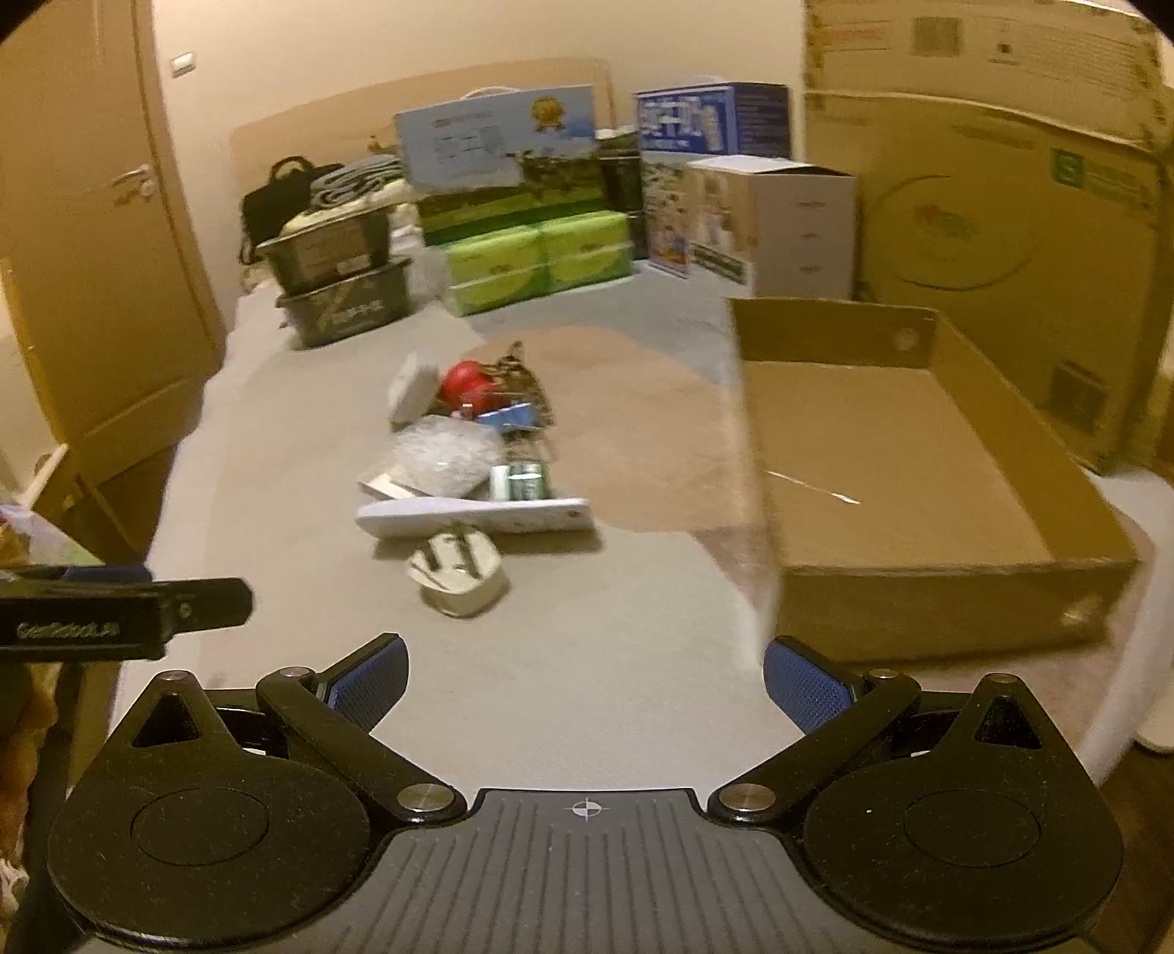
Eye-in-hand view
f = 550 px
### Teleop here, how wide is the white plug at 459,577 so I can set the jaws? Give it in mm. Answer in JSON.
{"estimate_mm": 48}

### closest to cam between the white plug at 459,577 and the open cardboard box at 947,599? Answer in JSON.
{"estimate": "open cardboard box"}

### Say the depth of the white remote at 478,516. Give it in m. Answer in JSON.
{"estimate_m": 0.315}

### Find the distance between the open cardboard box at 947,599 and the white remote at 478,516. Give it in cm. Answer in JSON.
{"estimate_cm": 25.1}

